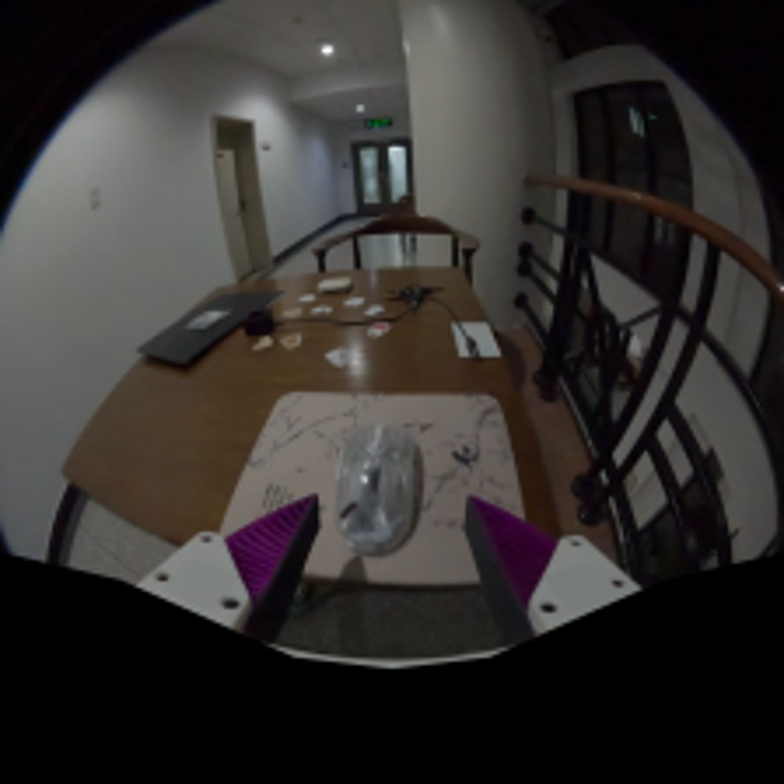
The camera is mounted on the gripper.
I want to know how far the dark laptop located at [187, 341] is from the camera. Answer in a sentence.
The distance from the camera to the dark laptop located at [187, 341] is 20in.
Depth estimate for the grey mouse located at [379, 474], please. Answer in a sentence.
Seen from the camera, the grey mouse located at [379, 474] lies at a depth of 9in.
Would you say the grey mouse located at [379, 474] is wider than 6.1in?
no
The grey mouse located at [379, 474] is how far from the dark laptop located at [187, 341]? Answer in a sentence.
Going straight from the dark laptop located at [187, 341] to the grey mouse located at [379, 474] covers 20in.
